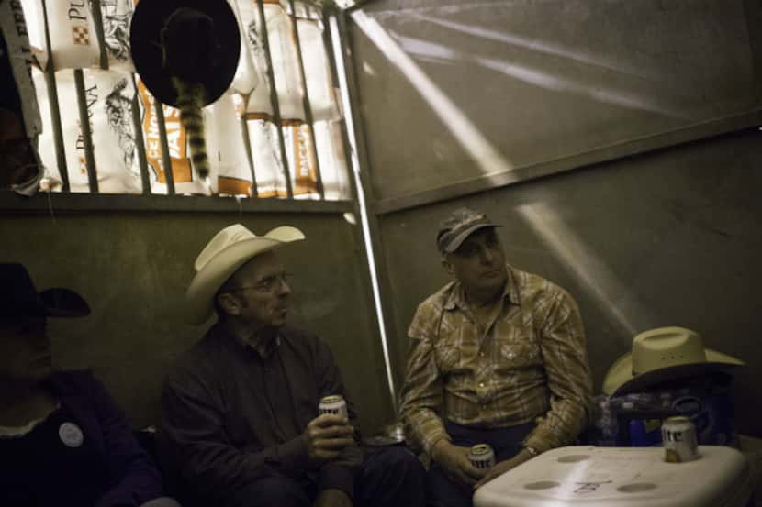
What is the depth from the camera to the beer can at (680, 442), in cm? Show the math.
Opposite edges: (680, 415), (680, 462)
Actual span parallel to the image plane ≈ 14.1 cm
Apparent span = 462 − 415 = 47 px
Focal length ≈ 690 px
Depth = focal length × actual span ÷ apparent span = 690 × 14.1 ÷ 47 = 207.0 cm
